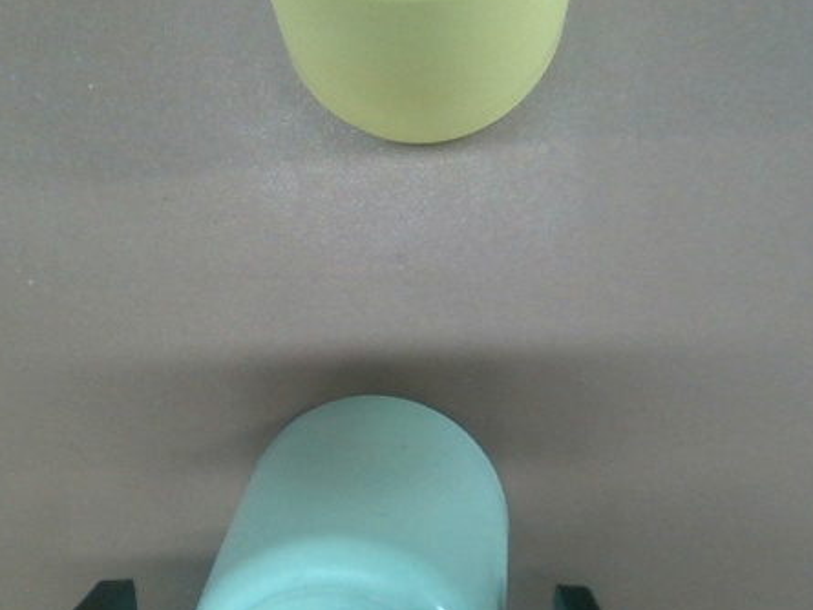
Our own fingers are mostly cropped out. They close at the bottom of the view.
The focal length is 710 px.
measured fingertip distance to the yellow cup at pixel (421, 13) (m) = 0.13
